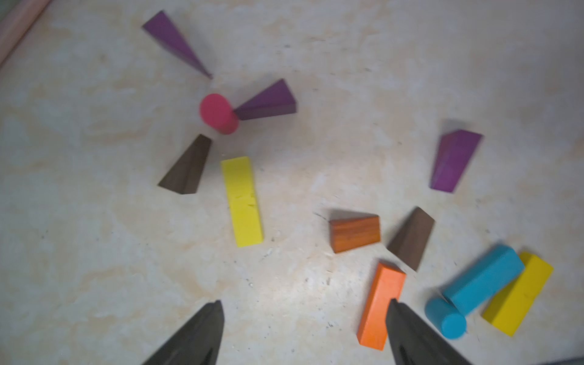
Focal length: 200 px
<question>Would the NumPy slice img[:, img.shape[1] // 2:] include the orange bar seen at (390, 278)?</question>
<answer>yes</answer>
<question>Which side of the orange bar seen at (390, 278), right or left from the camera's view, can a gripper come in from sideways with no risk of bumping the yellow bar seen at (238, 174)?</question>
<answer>right</answer>
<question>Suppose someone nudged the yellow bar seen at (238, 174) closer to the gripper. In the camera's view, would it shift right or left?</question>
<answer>right</answer>
